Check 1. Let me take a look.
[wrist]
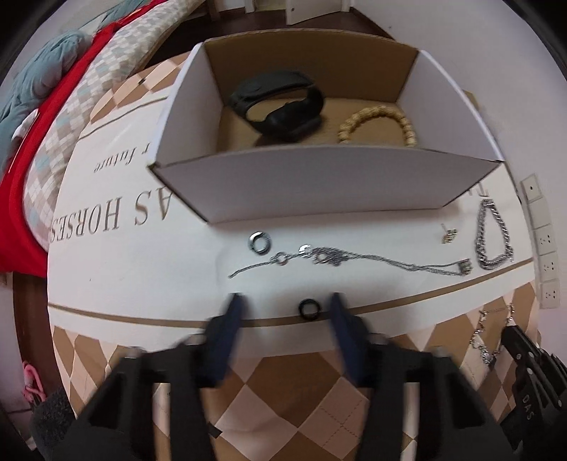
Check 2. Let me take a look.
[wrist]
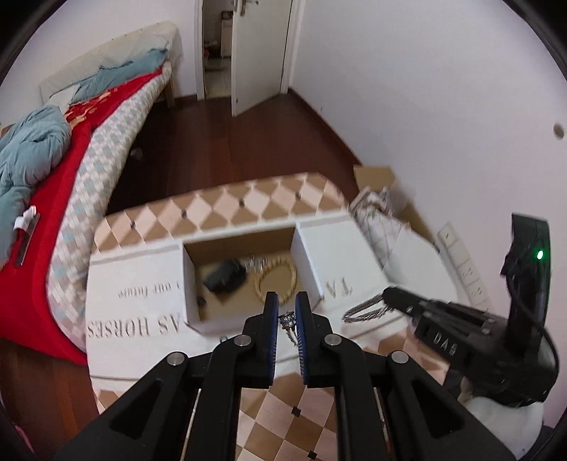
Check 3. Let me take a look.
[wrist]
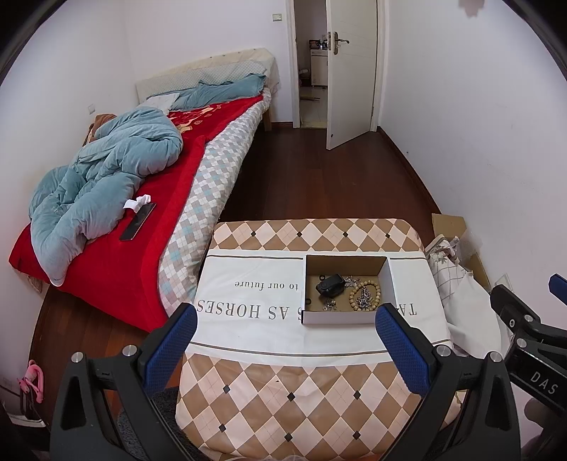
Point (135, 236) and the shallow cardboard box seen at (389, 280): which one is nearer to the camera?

the shallow cardboard box seen at (389, 280)

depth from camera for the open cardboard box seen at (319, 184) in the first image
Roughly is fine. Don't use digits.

ten centimetres

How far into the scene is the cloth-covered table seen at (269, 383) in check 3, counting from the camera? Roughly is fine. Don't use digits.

thirty-four centimetres

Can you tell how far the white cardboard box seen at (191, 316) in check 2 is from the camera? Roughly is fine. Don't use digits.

twenty-six centimetres

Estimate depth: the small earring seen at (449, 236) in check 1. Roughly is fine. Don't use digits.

thirteen centimetres

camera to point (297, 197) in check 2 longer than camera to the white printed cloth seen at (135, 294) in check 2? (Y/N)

Y

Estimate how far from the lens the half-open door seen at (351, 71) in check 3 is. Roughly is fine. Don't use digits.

one hundred thirty-seven centimetres

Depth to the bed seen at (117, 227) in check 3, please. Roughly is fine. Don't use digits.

fifty-six centimetres

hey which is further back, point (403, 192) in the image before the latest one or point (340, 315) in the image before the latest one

point (403, 192) in the image before the latest one

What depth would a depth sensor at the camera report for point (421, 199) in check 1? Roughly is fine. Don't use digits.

twelve centimetres

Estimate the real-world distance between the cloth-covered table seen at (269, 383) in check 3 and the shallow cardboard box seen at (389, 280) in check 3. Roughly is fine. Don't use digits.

thirty-one centimetres

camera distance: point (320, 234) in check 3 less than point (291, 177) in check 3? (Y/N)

Y

